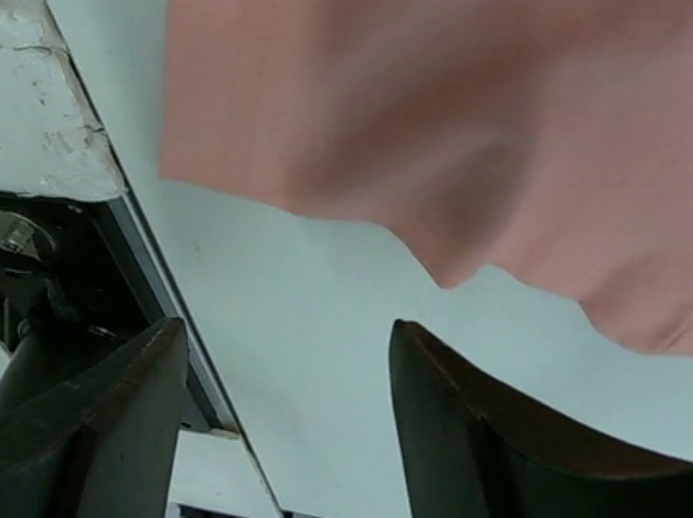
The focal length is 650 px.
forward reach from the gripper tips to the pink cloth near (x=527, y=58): 4 centimeters
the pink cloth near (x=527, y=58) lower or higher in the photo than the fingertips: higher
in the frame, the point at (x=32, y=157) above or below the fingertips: above
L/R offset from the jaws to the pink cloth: 5 centimeters right
